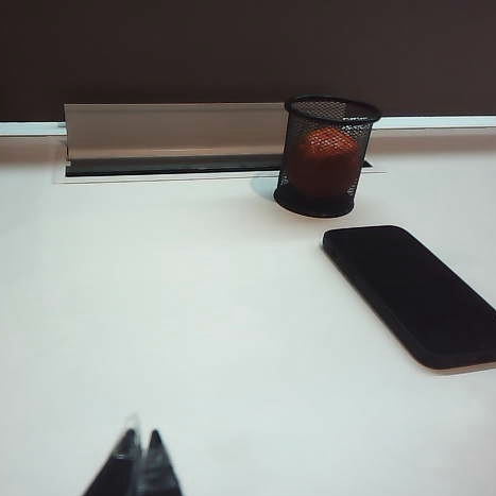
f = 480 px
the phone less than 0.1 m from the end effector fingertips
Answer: no
